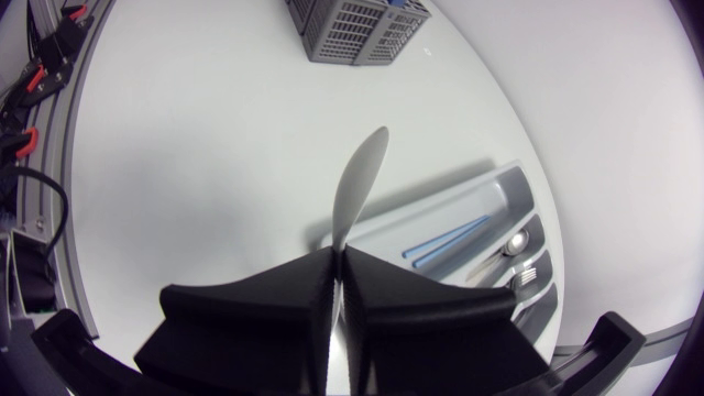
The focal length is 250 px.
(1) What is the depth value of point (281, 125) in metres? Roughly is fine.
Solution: Roughly 0.26 m from the viewpoint.
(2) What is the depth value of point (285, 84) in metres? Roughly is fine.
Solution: Roughly 0.29 m from the viewpoint.
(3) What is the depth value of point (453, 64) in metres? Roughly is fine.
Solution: Roughly 0.48 m from the viewpoint.
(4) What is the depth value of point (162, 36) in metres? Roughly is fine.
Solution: Roughly 0.24 m from the viewpoint.
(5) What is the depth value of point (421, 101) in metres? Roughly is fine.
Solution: Roughly 0.37 m from the viewpoint.
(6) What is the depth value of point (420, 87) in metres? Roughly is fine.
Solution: Roughly 0.39 m from the viewpoint.
